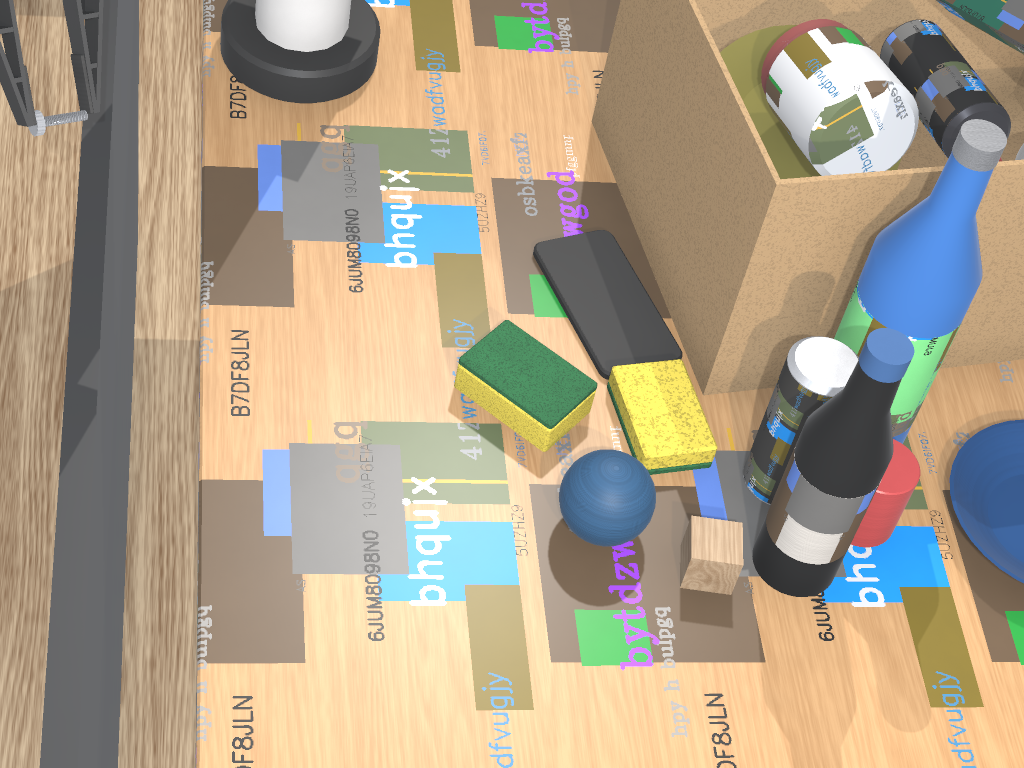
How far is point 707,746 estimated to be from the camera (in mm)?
1266

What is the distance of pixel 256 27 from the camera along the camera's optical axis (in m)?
1.600

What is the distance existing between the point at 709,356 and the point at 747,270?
103 mm

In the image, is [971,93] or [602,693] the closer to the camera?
[602,693]

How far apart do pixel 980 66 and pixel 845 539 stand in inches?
22.80

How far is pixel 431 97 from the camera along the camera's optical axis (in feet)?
5.347

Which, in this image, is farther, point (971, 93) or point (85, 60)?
point (971, 93)

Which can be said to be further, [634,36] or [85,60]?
[634,36]

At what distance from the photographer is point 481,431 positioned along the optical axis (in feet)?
4.617

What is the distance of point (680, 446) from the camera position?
139.4cm

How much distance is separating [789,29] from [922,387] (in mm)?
330

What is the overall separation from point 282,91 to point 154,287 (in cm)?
97.3

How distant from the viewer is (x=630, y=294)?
4.940 ft

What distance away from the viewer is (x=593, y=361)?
1.462 metres

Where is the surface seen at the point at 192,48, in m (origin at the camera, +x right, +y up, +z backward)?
(-0.460, 0.483, -2.819)

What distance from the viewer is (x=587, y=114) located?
5.397 ft

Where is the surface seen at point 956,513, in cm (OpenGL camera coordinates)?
(31.6, -9.2, -139.1)

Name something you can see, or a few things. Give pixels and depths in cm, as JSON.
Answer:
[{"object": "bolt", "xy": [55, 120], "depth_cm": 111.8}, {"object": "cube", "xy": [711, 555], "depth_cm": 132.1}]
